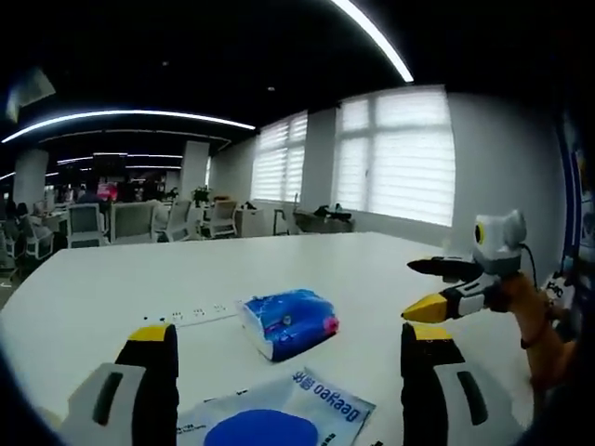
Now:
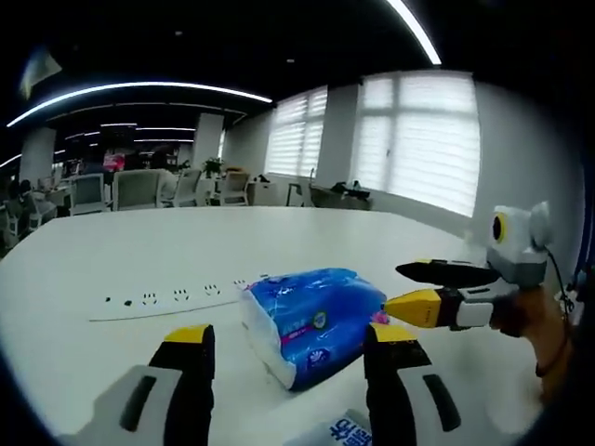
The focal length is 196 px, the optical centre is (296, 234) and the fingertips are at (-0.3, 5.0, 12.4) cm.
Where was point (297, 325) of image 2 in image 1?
[273, 322]
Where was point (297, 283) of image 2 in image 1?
[272, 299]
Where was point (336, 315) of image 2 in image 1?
[297, 317]
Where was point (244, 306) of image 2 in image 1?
[242, 315]
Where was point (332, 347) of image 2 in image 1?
[294, 335]
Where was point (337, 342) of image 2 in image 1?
[298, 331]
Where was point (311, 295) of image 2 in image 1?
[282, 305]
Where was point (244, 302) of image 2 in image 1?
[242, 312]
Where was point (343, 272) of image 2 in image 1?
[302, 292]
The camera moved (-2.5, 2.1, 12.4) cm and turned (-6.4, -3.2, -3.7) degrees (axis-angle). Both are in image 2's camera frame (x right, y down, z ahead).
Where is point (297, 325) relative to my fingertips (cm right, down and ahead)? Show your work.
Match in image 1: (273, 322)
Lens distortion: too large to triangulate
Depth ≈ 13.6 cm
Right of the camera ≈ 0.1 cm
Down from the camera ≈ 6.8 cm
From the fingertips = (right, down, depth) − fingertips = (0.1, 6.8, 13.6) − (-0.3, 5.0, 12.4) = (0.4, 1.8, 1.2) cm
Would closing now pinch that exact spot? maybe
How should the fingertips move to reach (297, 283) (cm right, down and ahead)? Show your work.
Match in image 1: (272, 299)
Lens distortion: small
Without the rotation = (272, 299) rotated by (6.4, 3.2, 3.7) degrees = (280, 274)
Disparity in x = 280 − 297 = -17 px
Pixels from centre = 280 − 296 = -16 px
Depth = (focal length × move right − pixels from centre × move ahead) / disparity = (196 × (-2.5) − (-16) × 12.4) / (-17) = (-490 − (-198.4)) / (-17) = -291.6 / (-17) = 17.2 cm
Right of the camera = (x − centre x) × depth / focal length = (297 − 296) × 17.2 / 196 = 0.1 cm
Down from the camera = (y − centre y) × depth / focal length = (283 − 234) × 17.2 / 196 = 4.3 cm
From the fingertips = (right, down, depth) − fingertips = (0.1, 4.3, 17.2) − (-0.3, 5.0, 12.4) = (0.4, -0.7, 4.8) cm
Would closing now pinch that exact spot? no
